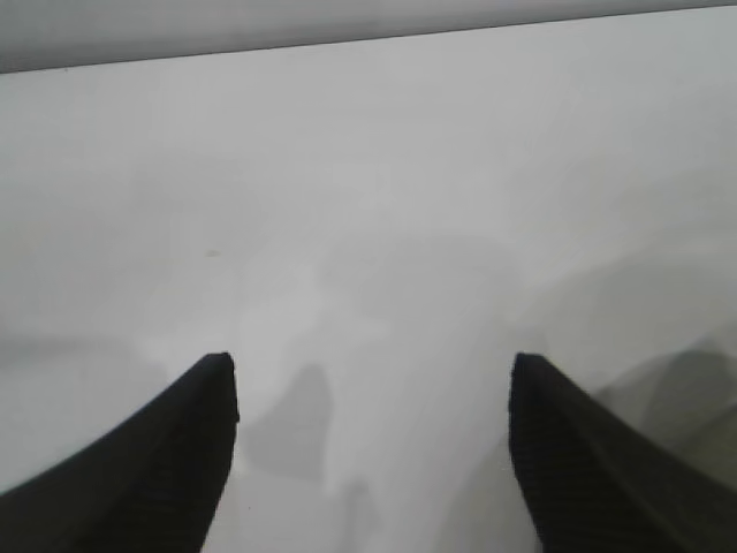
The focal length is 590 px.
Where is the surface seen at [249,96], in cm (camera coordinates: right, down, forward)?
(-6.0, -7.9, 28.5)

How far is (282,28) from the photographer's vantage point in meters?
0.303

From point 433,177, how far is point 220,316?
0.130m

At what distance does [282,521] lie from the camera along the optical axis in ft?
0.755

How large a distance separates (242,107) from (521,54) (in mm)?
178

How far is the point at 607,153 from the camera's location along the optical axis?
1.180 feet

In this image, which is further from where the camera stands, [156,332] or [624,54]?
[624,54]

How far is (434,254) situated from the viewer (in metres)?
0.293

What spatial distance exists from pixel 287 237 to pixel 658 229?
224mm

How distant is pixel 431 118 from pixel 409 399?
0.150 metres

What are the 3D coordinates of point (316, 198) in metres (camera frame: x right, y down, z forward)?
(-0.028, -0.029, 0.279)

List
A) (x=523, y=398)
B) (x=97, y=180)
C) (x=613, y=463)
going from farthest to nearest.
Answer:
(x=97, y=180) → (x=523, y=398) → (x=613, y=463)

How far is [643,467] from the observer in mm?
81

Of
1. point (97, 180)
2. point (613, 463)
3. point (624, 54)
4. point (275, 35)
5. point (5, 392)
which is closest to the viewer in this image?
point (613, 463)

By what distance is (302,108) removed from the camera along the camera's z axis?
0.293 meters

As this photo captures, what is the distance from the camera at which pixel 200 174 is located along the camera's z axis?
0.263 metres

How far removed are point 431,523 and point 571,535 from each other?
172 millimetres

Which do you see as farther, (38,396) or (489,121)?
(489,121)

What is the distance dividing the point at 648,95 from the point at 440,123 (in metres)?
0.164

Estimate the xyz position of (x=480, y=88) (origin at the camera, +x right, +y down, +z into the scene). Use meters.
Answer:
(0.060, -0.098, 0.340)

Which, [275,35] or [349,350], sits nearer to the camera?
[349,350]

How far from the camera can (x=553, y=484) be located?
3.95 inches

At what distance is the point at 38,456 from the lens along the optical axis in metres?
0.209
